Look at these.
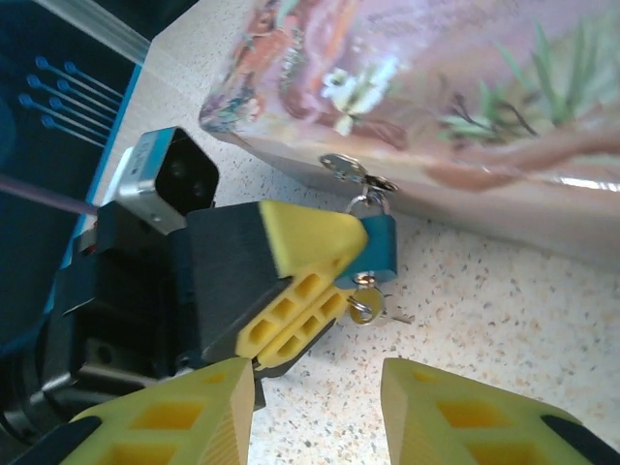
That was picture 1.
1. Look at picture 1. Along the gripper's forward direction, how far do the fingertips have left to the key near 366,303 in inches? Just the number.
1.7
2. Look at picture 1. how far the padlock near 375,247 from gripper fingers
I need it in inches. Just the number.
2.3
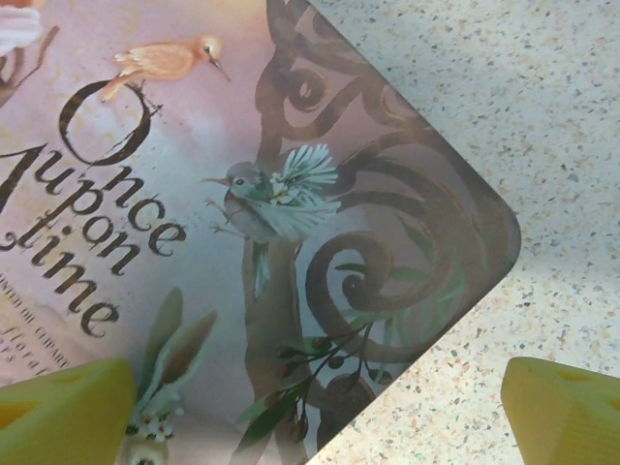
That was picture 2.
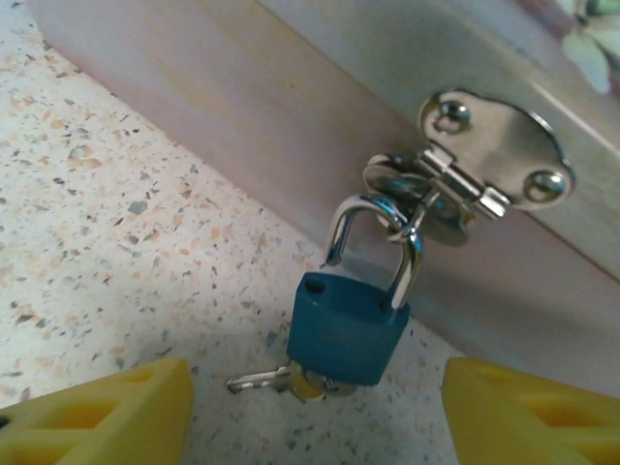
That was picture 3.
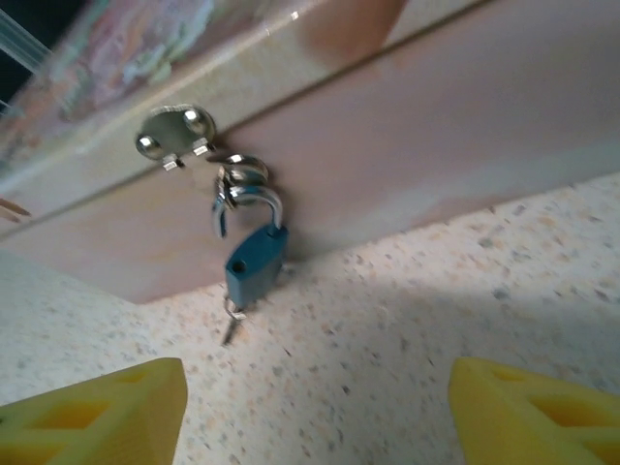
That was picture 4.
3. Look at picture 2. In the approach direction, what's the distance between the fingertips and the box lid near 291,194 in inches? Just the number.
1.3
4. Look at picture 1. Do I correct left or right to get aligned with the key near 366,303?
right
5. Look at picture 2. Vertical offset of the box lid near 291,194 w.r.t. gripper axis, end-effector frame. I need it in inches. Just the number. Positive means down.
-1.4
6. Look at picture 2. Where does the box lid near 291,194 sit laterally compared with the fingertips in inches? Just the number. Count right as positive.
-0.3
